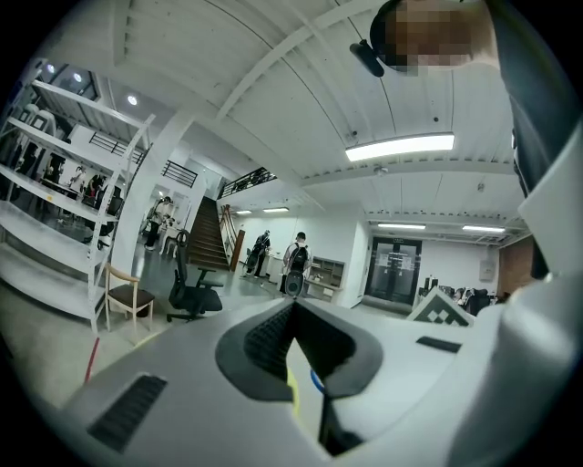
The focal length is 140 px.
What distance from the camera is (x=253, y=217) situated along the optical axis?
557.0 centimetres

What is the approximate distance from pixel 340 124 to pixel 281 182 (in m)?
2.00

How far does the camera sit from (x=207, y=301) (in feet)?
3.97

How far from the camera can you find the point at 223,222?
456.7cm

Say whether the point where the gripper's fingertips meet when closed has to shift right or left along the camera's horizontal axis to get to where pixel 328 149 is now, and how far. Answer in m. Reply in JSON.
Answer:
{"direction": "right", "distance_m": 0.540}

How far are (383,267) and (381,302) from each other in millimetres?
1254

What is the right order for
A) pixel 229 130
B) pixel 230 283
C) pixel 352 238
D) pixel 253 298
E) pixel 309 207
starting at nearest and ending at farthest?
pixel 229 130, pixel 253 298, pixel 230 283, pixel 352 238, pixel 309 207

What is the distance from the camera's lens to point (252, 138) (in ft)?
6.11

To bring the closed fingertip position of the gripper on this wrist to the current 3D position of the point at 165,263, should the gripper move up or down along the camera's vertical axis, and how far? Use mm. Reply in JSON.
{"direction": "down", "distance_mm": 594}

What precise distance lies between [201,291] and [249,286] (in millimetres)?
1443

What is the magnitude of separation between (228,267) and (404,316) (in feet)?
17.76

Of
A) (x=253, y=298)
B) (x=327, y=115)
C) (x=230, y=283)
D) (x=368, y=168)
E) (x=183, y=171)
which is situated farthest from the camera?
(x=183, y=171)

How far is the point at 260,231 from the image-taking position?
5043 mm

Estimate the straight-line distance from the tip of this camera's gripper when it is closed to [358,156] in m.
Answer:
1.70

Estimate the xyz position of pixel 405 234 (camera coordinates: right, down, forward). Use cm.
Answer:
(396.4, 8.2, 397.1)

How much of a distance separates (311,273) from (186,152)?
7.06m

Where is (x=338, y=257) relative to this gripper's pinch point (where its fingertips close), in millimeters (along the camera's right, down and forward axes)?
(1076, 531, 2952)

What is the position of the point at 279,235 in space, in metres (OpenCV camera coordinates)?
(-0.404, 0.107, 4.432)

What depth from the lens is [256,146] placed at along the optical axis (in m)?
1.96

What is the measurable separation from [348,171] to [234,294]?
2830 millimetres

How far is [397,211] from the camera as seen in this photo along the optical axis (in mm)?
2945

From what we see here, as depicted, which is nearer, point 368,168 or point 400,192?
point 368,168

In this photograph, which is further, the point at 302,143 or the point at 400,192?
the point at 400,192

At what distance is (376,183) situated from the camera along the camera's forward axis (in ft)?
7.44

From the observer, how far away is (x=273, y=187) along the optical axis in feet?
11.48

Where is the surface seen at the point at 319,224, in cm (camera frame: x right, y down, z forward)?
(74.7, -20.8, 366.2)

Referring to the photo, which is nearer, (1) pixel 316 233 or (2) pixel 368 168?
(2) pixel 368 168
